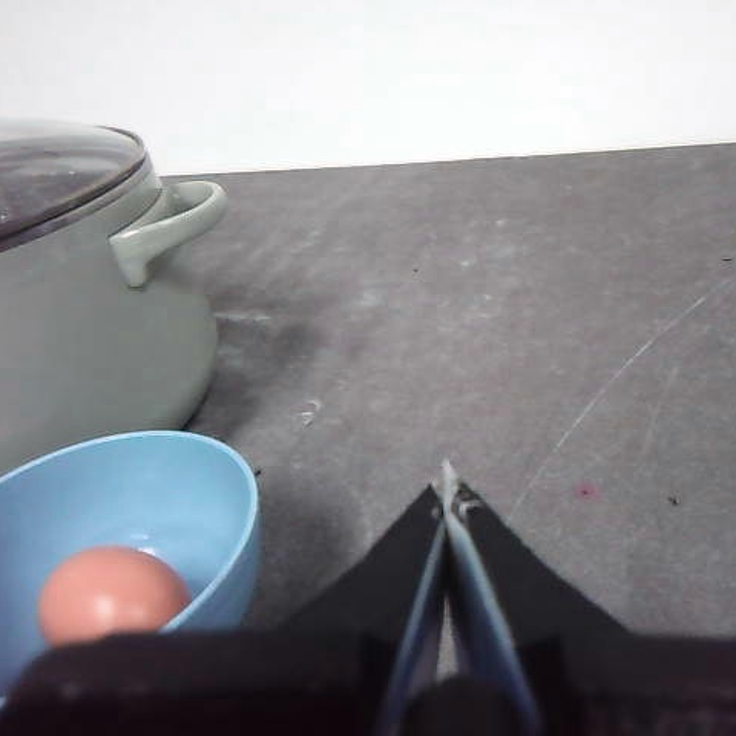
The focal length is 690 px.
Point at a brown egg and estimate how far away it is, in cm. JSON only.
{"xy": [112, 594], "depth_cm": 23.6}
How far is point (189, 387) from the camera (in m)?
0.352
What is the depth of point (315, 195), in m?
0.718
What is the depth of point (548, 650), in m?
0.064
